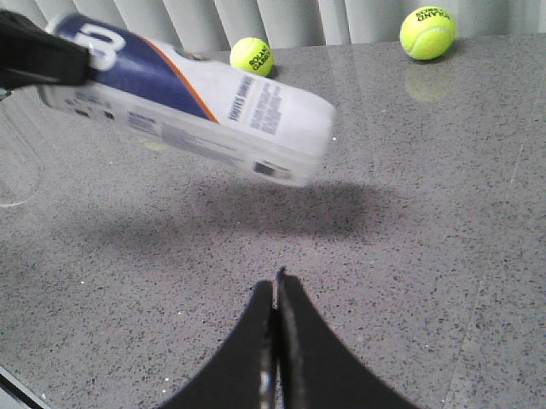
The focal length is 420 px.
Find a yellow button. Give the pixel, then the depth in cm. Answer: I can't see the yellow button here.
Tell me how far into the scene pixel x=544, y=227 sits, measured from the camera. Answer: About 32.4 cm from the camera.
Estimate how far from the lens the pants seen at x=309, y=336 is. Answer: This photo doesn't show any pants.
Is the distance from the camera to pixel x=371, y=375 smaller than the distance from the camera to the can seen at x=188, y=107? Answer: Yep.
